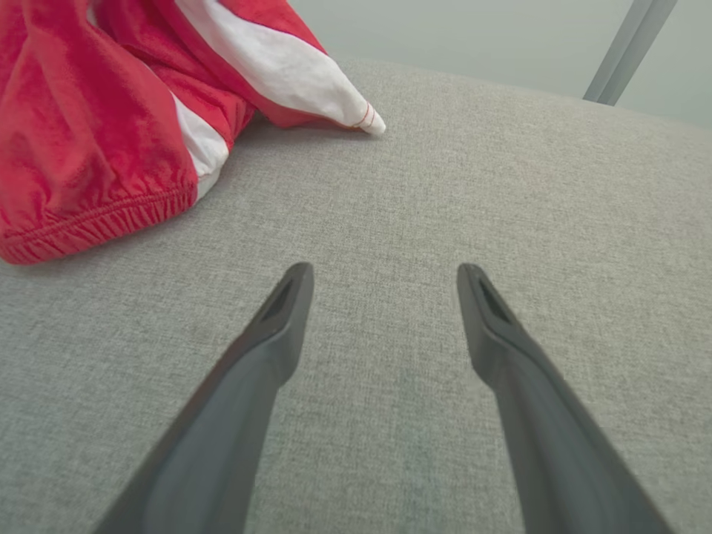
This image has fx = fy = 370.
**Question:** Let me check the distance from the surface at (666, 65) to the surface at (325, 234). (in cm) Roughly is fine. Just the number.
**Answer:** 70

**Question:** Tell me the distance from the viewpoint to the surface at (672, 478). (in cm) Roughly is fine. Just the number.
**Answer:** 12

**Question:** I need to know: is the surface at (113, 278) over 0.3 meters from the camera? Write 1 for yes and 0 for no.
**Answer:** 0

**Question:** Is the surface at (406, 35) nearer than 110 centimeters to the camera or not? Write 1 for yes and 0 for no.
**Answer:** 1

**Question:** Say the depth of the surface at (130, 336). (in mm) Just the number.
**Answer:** 138

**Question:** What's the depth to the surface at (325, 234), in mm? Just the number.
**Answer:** 172

